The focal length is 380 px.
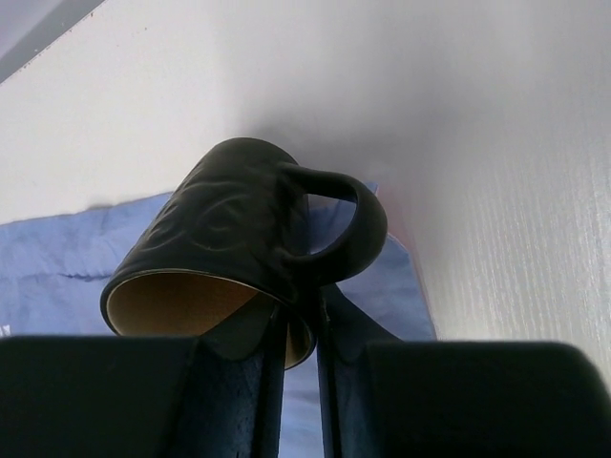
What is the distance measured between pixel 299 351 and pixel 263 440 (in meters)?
0.049

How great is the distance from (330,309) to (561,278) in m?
0.093

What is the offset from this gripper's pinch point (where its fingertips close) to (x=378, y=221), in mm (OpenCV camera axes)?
(27, -20, -21)

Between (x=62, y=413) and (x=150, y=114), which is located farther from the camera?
(x=150, y=114)

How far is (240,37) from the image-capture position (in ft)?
0.584

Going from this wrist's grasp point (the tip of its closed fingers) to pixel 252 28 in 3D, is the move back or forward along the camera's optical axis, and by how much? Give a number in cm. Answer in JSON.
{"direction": "forward", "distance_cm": 2.4}

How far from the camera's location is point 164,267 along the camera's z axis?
3.92 inches

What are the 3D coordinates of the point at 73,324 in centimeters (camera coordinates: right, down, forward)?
(-19.2, 7.9, 30.5)

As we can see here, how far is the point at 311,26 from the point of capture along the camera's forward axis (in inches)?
6.29

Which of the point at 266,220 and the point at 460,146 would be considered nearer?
the point at 266,220

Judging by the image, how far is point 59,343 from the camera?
3.4 cm

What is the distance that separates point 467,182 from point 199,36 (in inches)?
5.88

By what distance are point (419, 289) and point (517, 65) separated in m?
0.091

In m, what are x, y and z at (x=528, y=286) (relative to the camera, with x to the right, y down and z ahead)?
(0.083, 0.022, 0.139)

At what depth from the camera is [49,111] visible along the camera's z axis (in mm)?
268

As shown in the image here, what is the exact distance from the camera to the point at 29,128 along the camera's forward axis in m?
0.286

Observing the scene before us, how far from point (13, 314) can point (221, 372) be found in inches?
16.81

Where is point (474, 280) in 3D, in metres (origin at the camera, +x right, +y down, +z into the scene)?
(0.067, 0.021, 0.148)

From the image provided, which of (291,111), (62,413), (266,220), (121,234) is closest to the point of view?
(62,413)

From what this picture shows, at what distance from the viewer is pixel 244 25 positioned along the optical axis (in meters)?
0.175

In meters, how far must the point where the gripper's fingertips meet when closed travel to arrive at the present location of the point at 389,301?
0.045

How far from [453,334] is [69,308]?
295 millimetres

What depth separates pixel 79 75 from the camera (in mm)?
243

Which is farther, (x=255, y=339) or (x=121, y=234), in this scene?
(x=121, y=234)

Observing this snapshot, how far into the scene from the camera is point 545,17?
121 mm

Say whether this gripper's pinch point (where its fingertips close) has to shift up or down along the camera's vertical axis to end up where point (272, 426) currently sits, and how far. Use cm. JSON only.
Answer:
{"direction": "down", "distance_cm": 2.3}

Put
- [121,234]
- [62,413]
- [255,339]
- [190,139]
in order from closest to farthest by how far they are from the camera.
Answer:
1. [62,413]
2. [255,339]
3. [190,139]
4. [121,234]
